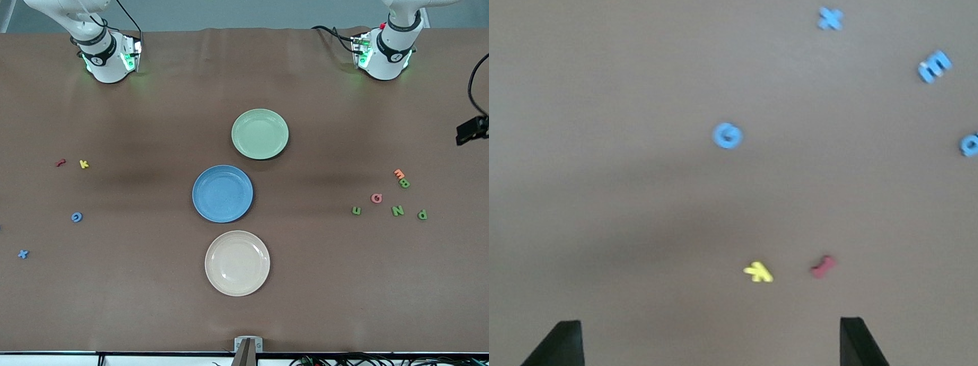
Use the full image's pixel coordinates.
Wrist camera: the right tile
Report the distance the blue letters at (727, 136) lies ahead of the fingertips along the gripper's heading.
41.1 centimeters.

Gripper aimed at the blue letters at (727, 136), within 2.2 centimeters? Yes or no?
No.

